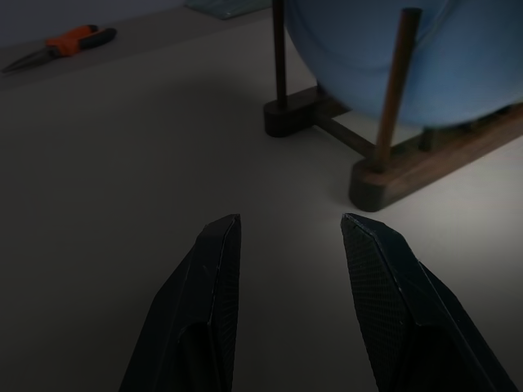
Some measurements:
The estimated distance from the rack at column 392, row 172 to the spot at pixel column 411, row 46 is 6.6 cm.
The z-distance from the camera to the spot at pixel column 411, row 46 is 12.8 cm.
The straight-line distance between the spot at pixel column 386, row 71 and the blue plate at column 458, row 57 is 3.0 cm.
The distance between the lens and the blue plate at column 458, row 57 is 12.3 cm.
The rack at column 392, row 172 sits 17.4 cm from the camera.
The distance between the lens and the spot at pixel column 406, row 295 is 6.4 cm.
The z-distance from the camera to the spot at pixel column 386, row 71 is 14.7 cm.
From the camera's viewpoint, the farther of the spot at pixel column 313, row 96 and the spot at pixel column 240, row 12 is the spot at pixel column 240, row 12.
